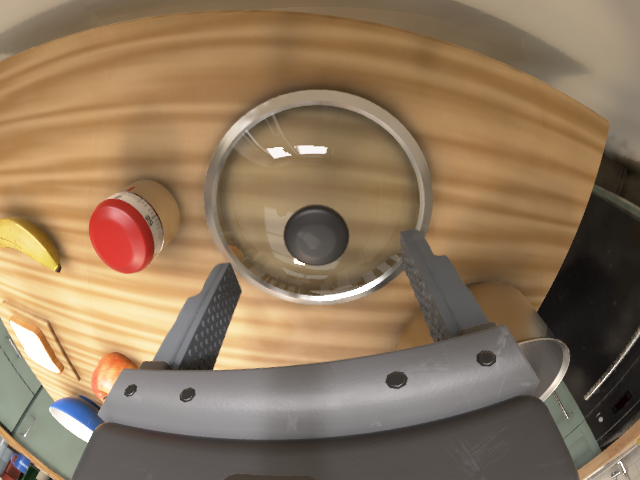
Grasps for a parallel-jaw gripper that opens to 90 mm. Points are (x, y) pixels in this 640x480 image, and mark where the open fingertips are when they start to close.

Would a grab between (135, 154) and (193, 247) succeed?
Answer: No

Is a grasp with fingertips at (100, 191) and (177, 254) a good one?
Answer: Yes

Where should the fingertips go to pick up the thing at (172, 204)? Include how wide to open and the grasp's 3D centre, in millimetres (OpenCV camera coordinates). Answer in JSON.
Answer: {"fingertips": [[106, 182], [166, 264]], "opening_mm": 84, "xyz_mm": [-147, -12, 205]}

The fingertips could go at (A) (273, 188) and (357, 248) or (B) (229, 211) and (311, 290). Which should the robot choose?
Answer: A

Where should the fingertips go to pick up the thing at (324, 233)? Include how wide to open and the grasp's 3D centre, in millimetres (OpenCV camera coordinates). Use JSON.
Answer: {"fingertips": [[274, 218], [362, 221]], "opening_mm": 62, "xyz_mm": [-1, -14, 207]}

